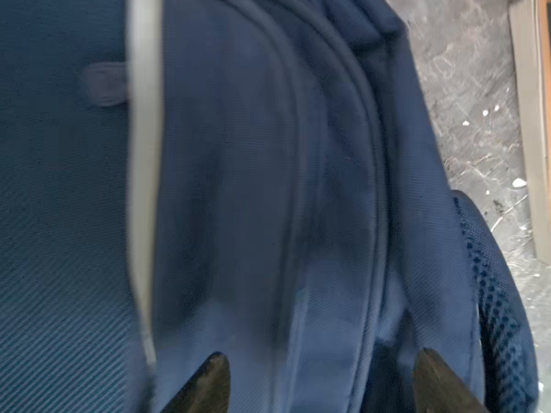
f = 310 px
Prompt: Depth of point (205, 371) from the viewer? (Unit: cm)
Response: Approximately 8.9cm.

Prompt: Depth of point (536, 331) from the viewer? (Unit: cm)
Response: Approximately 17.8cm.

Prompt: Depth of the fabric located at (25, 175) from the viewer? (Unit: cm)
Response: Approximately 11.9cm.

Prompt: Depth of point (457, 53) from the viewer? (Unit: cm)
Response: Approximately 16.1cm.

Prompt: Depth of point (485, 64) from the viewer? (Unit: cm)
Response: Approximately 16.1cm.

